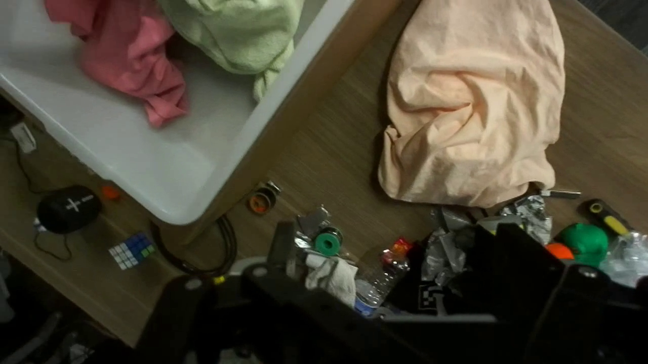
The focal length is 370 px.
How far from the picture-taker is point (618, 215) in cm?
59.5

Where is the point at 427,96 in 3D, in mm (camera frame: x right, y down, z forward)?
(157, -136, 573)

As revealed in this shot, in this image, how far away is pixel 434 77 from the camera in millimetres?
576

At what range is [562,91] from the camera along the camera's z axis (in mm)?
537

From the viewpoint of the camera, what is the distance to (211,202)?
1.174 ft

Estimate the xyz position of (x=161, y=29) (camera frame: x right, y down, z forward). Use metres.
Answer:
(-0.153, -0.144, 0.347)

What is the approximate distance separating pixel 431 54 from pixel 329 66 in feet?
0.739

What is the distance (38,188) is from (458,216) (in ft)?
3.230

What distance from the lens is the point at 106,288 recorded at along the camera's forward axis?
987mm

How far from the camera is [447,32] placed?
1.826 feet

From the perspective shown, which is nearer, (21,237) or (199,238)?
(199,238)

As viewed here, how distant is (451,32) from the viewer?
55.6 cm

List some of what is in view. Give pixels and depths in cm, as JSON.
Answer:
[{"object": "pink-red cloth", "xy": [136, 65], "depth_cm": 37.0}]

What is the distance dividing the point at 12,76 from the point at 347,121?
457 mm

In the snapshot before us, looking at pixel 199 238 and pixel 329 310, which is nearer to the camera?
pixel 329 310

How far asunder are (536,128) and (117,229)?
91.0 centimetres

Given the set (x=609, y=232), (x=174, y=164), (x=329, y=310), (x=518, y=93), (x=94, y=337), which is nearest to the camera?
(x=329, y=310)

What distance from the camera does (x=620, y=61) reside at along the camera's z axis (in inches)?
20.90
